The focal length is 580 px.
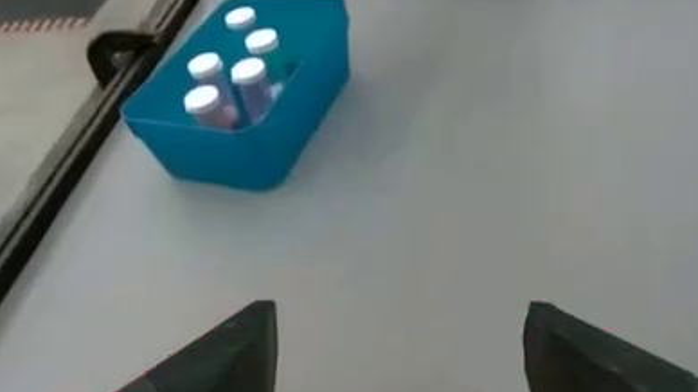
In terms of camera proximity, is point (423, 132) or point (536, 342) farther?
point (423, 132)

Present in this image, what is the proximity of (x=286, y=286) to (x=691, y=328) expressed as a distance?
0.829 ft

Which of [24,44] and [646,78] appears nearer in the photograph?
[646,78]

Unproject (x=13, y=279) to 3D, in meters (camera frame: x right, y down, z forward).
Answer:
(-0.266, 0.066, 0.456)

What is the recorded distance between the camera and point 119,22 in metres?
2.66

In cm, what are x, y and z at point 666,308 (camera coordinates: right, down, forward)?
(18.7, 6.6, 33.8)

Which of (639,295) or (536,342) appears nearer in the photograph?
(536,342)

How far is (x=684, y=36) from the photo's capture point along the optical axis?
495 mm

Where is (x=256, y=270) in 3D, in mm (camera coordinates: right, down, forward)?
(-67, 54, 421)

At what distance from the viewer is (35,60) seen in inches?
102.01

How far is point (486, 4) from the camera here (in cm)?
59.0

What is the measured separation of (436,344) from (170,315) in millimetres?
187

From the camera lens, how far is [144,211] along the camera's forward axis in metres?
0.48

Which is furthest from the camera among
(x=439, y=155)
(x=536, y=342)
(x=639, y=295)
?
(x=439, y=155)

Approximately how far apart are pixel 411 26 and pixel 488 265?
0.985 ft

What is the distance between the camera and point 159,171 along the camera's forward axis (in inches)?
20.37

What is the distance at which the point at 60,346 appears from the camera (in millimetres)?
402

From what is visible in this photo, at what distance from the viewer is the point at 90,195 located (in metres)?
0.51

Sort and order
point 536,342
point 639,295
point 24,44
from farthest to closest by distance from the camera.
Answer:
1. point 24,44
2. point 639,295
3. point 536,342

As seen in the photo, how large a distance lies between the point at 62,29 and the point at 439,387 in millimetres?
2918

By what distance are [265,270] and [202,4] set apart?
0.41m

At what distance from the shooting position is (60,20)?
9.154 feet

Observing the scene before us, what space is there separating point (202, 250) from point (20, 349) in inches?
5.65
